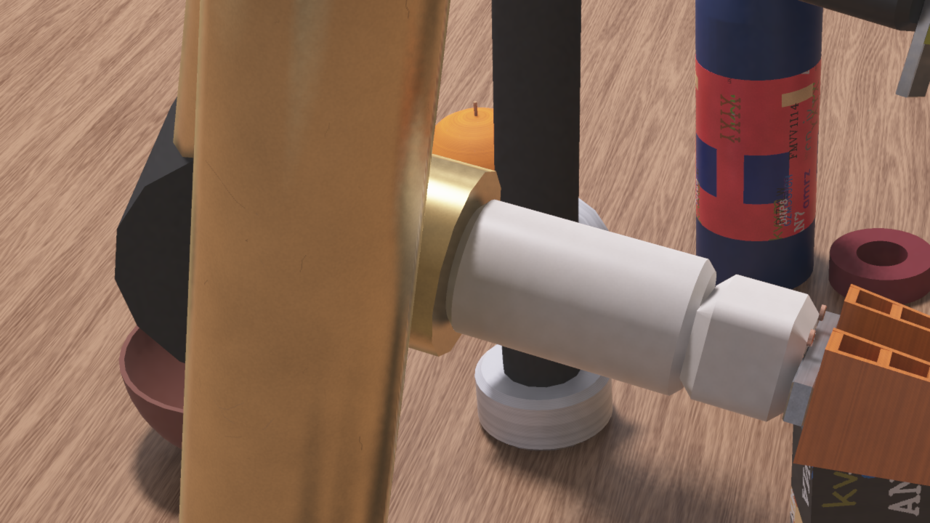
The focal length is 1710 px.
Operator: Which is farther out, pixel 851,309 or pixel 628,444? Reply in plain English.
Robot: For pixel 851,309 versus pixel 628,444, the deeper object is pixel 628,444.
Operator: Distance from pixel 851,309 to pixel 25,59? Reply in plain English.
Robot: The distance separating pixel 25,59 and pixel 851,309 is roughly 44.5 in.
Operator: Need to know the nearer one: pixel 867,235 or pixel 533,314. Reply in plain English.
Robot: Depth-wise, of pixel 867,235 and pixel 533,314, the nearer is pixel 533,314.
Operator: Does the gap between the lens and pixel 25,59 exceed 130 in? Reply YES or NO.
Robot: NO
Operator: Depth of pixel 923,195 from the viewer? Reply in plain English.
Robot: Seen from the camera, pixel 923,195 lies at a depth of 46.7 in.
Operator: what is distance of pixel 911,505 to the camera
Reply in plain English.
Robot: As far as I can tell, pixel 911,505 is 25.8 in from the camera.
